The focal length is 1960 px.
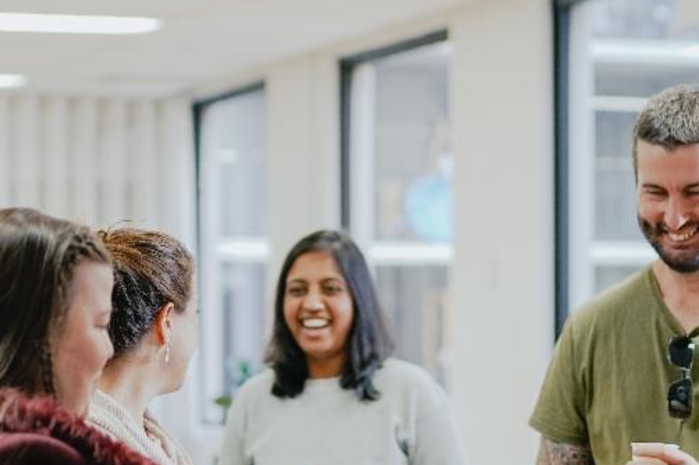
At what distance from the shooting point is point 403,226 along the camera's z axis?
836 cm

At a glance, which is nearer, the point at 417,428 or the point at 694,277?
the point at 694,277

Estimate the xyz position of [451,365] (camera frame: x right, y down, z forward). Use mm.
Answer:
(401, 520, 7676)

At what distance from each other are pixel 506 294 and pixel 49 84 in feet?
11.8

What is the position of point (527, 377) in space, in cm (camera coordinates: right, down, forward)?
(64, 52, 703)

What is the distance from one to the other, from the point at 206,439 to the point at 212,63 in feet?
7.17

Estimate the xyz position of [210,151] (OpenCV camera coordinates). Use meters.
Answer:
(-0.74, -0.44, 10.64)

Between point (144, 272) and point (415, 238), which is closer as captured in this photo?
point (144, 272)

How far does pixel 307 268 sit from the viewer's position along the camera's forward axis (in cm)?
400

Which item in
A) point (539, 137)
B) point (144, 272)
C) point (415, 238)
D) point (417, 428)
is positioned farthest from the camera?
point (415, 238)

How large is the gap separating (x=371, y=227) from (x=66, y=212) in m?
2.55

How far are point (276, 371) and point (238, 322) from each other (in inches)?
249

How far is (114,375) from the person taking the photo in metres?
2.68

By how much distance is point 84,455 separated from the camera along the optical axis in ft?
6.52

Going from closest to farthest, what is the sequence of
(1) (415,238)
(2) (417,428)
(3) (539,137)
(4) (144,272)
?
(4) (144,272) < (2) (417,428) < (3) (539,137) < (1) (415,238)

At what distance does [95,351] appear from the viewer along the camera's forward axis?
2.13m

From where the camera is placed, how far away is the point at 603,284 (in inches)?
270

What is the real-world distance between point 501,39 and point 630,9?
0.64 metres

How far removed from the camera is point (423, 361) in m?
8.14

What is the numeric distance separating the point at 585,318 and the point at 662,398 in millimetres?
198

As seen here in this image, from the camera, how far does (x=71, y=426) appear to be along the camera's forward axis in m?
2.00

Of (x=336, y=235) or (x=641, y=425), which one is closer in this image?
(x=641, y=425)

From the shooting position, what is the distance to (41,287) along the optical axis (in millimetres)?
2082
